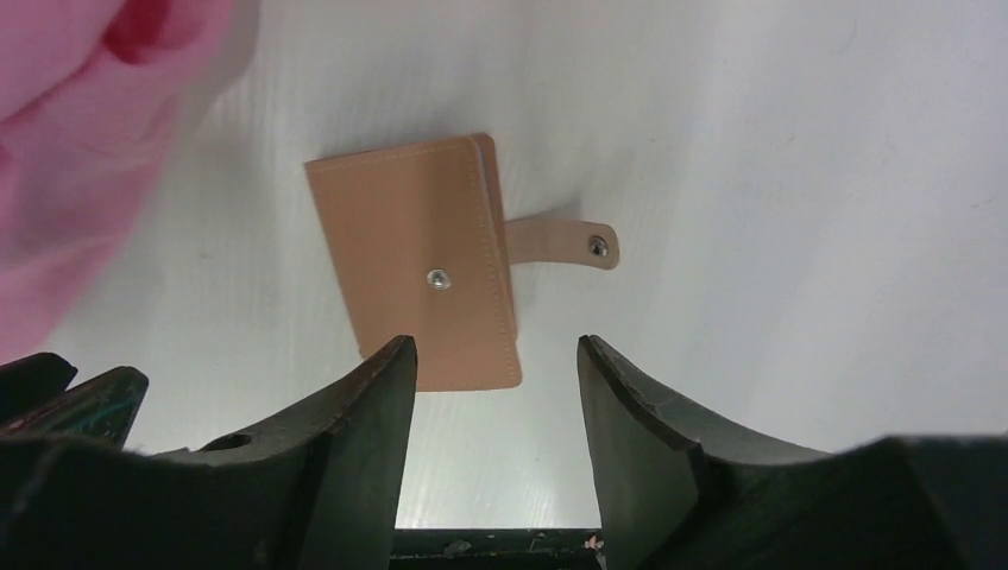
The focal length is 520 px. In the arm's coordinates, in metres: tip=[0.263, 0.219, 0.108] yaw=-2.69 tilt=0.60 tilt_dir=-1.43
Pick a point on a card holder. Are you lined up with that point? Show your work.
Card holder: at (424, 246)
Where the gripper would land if lowered straight down: (469, 288)
Offset right in the image ≈ -0.016 m
Offset up in the image ≈ 0.015 m
Image right, in the arm's axes = (cos(yaw), sin(yaw)) = (cos(-2.69), sin(-2.69)) = (-0.900, -0.436)
Image up, in the arm's axes = (-sin(yaw), cos(yaw)) = (0.436, -0.900)
Move = offset right × image right + offset up × image up = -0.016 × (-0.900, -0.436) + 0.015 × (0.436, -0.900) = (0.021, -0.007) m
Target = tip + move = (0.263, 0.219) + (0.021, -0.007) = (0.284, 0.212) m
Distance to move = √(0.021² + (-0.007)²) = 0.022 m
Lined up (within 0.02 m)? 0.022 ≥ 0.02, so no
